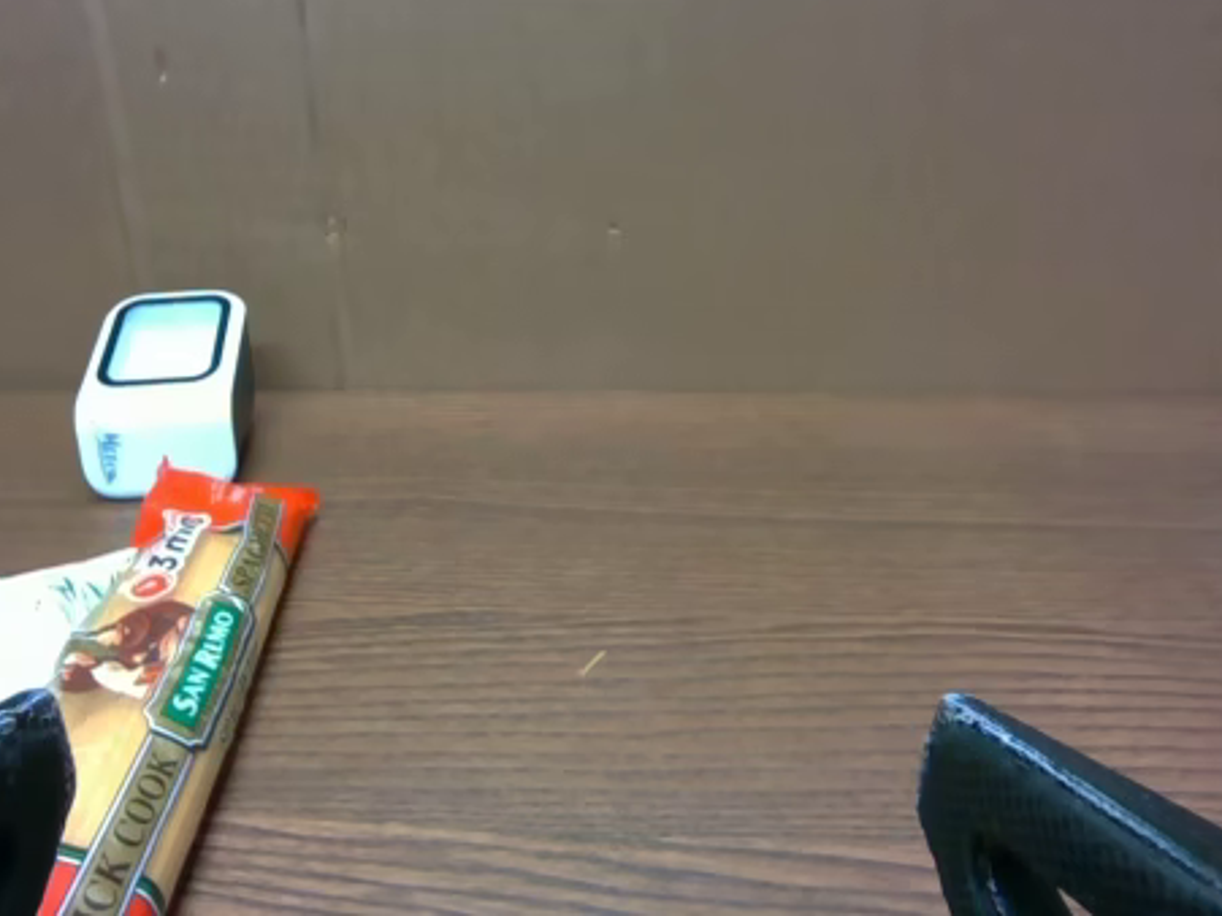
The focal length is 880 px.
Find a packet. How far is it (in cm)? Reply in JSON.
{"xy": [158, 662], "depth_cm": 33.1}
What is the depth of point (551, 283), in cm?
62.0
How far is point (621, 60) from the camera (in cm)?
55.1
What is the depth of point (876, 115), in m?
0.552
